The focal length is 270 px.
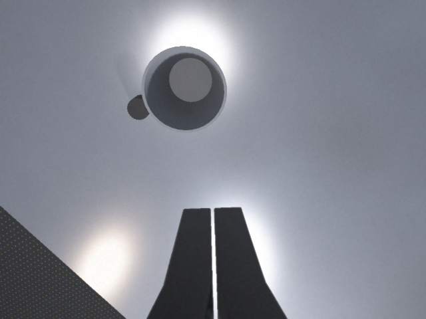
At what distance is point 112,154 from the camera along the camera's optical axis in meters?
0.410

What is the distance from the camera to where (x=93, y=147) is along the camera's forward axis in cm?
40.5

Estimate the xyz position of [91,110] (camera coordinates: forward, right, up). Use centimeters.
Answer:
(38.2, -17.0, 6.9)

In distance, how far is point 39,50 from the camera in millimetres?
351

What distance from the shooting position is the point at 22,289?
5.173 ft

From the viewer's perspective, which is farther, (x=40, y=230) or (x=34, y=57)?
(x=40, y=230)

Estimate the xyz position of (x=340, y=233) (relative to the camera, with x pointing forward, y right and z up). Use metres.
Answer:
(0.468, 0.218, -0.126)

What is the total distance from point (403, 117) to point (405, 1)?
147mm

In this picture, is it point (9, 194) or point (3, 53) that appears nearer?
point (3, 53)

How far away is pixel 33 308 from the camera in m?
1.638

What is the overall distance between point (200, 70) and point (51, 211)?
13.20 inches

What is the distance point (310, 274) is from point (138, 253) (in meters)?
0.316

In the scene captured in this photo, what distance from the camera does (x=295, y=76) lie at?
363 millimetres

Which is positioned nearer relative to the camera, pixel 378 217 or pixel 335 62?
pixel 335 62

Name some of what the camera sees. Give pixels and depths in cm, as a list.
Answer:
- cap (137,108): 35.5 cm
- cup (183,89): 36.6 cm

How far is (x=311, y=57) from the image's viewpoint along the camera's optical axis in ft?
1.157

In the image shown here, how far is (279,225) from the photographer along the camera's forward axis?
46.2cm

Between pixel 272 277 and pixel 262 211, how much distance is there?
15.1cm
